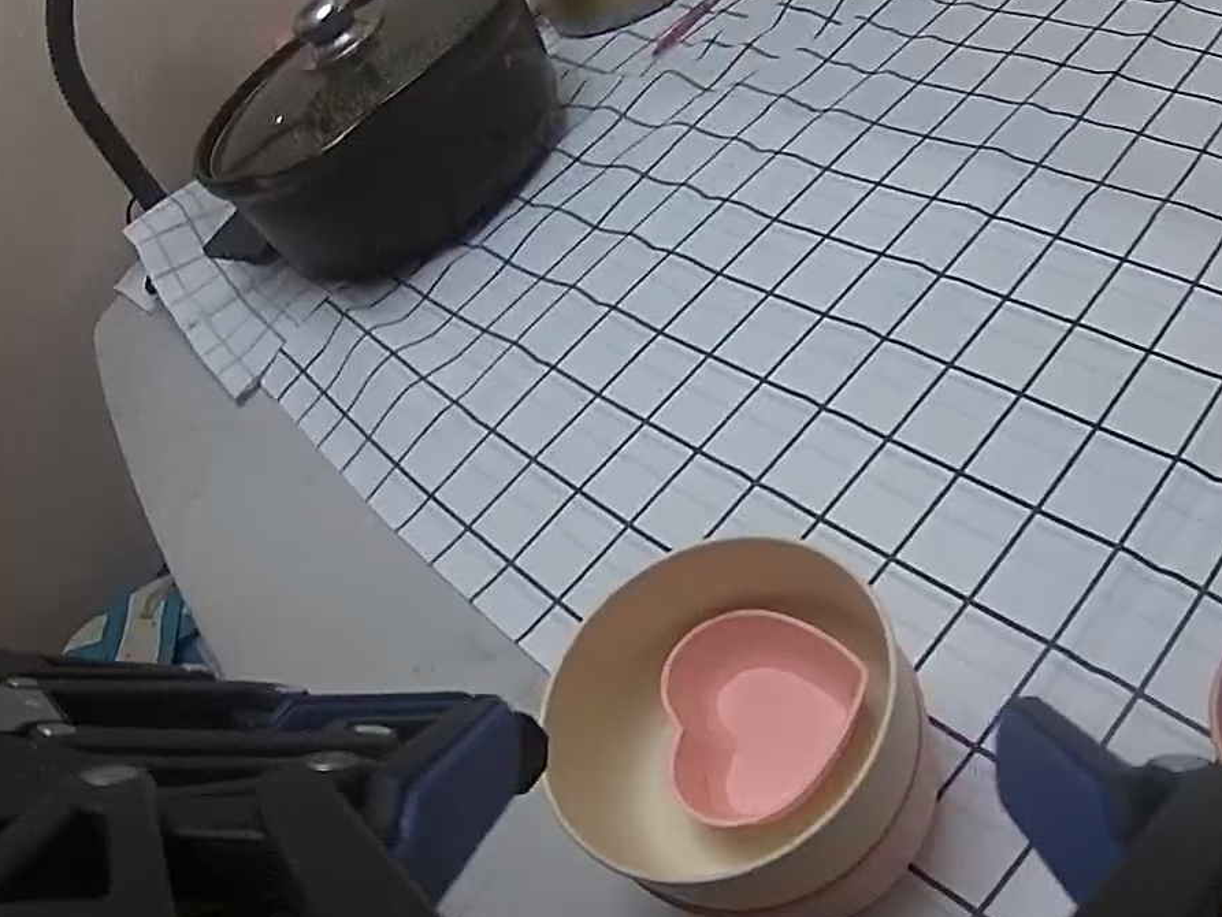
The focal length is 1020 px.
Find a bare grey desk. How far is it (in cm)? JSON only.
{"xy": [260, 527], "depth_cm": 55.2}
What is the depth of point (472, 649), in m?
0.45
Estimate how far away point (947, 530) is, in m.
0.40
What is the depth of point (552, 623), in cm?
44.0
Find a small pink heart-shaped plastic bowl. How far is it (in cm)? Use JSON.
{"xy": [764, 726], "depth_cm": 32.8}
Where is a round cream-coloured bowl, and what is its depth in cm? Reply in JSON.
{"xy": [617, 749], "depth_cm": 32.1}
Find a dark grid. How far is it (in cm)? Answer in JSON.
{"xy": [1126, 312], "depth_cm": 44.0}
